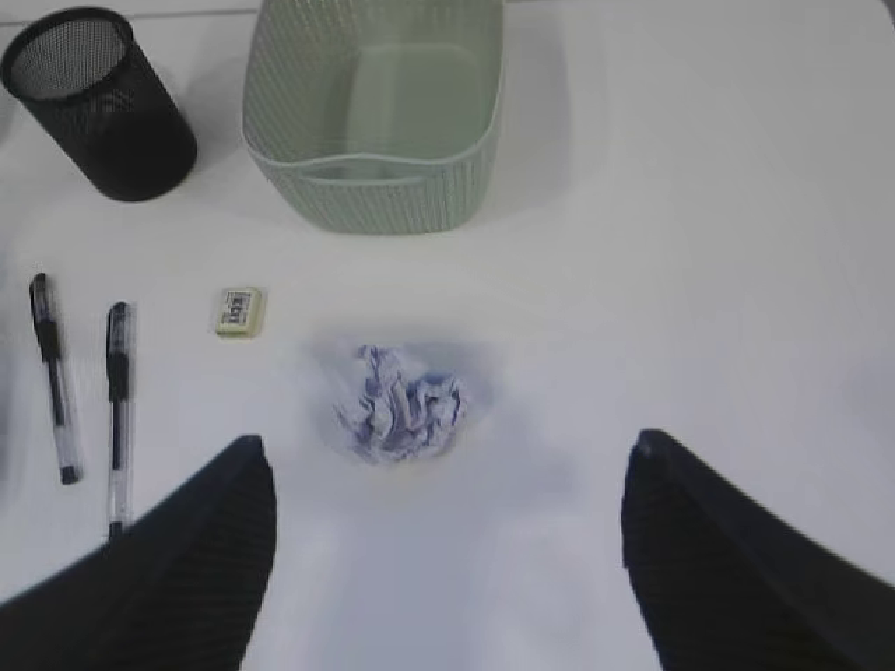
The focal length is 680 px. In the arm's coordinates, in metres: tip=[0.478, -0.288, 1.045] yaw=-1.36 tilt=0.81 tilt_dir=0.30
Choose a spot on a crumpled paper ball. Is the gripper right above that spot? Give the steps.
Crumpled paper ball: pixel (399, 403)
Spot straight below the gripper: (481, 541)
Gap right in the picture ≈ -0.041 m
Gap up in the picture ≈ 0.068 m
Picture right, in the arm's axes = (cos(yaw), sin(yaw)) = (cos(-1.36), sin(-1.36)) = (0.209, -0.978)
Picture up, in the arm's axes = (-sin(yaw), cos(yaw)) = (0.978, 0.209)
Move = gap right × picture right + gap up × picture up = -0.041 × (0.209, -0.978) + 0.068 × (0.978, 0.209) = (0.058, 0.054) m
Target = tip + move = (0.478, -0.288) + (0.058, 0.054) = (0.536, -0.234) m
Length of the move = √(0.058² + 0.054²) = 0.079 m
Lined up (within 0.02 m)? 0.079 ≥ 0.02, so no
